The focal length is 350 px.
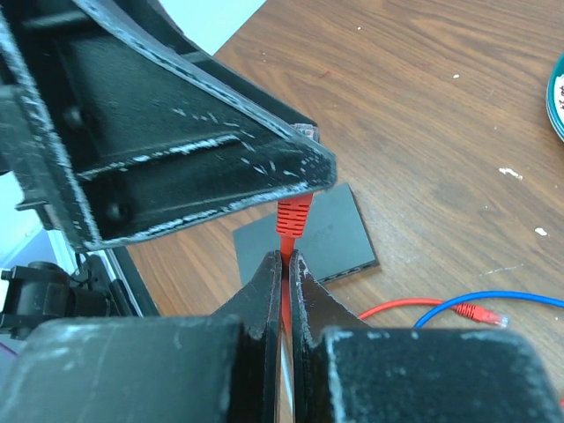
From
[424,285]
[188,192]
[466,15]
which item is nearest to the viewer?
[188,192]

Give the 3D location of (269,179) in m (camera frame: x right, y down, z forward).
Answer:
(-0.007, -0.013, 0.118)

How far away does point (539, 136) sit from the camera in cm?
36.2

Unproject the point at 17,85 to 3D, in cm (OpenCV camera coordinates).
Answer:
(-6.9, -3.3, 8.7)

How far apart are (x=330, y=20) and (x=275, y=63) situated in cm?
10.8

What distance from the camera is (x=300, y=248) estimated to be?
1.314ft

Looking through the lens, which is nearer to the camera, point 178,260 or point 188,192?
point 188,192

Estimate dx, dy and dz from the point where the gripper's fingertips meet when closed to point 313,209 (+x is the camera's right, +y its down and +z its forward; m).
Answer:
(0.030, -0.027, 0.262)

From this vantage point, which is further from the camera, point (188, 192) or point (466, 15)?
point (466, 15)

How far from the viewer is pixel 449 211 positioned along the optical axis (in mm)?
373

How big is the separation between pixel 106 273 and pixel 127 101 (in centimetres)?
51.2

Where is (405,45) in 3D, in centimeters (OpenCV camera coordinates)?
(16.0, -23.5, 47.2)

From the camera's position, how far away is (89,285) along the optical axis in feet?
1.76

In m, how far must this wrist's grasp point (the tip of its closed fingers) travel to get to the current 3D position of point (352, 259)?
0.23

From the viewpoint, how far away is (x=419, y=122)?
424 mm

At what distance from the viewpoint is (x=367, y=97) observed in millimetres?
466

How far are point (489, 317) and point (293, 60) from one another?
450mm

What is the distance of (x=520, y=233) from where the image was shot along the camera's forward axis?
0.34 m

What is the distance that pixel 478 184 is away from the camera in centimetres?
37.1

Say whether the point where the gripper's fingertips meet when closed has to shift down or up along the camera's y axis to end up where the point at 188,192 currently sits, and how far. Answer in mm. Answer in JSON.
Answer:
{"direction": "up", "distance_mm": 26}

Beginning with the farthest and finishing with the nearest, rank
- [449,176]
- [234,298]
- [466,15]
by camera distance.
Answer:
[466,15] > [449,176] > [234,298]

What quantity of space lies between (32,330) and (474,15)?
66.5 cm

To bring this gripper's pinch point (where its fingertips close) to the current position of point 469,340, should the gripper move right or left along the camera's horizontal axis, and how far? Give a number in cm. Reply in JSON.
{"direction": "right", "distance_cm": 1.8}

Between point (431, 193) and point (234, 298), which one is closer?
point (234, 298)

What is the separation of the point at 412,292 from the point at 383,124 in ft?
0.70

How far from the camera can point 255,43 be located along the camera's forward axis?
59.9cm

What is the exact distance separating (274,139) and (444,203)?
0.32 m
